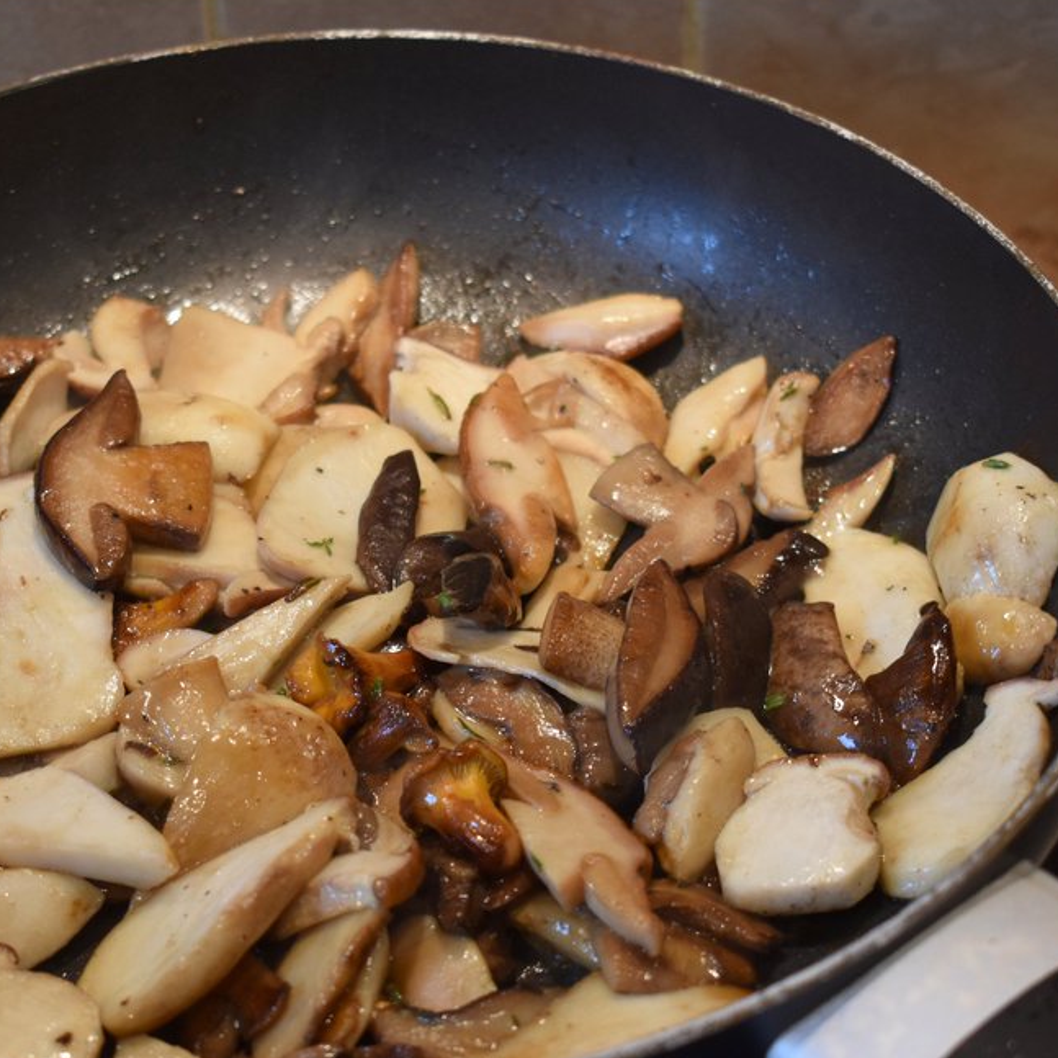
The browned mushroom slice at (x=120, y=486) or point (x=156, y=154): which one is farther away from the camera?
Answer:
point (x=156, y=154)
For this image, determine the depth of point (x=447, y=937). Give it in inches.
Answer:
16.4
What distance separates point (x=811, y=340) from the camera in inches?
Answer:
20.4
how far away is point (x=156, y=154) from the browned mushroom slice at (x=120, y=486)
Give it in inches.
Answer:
4.1
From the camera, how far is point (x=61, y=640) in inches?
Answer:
18.0
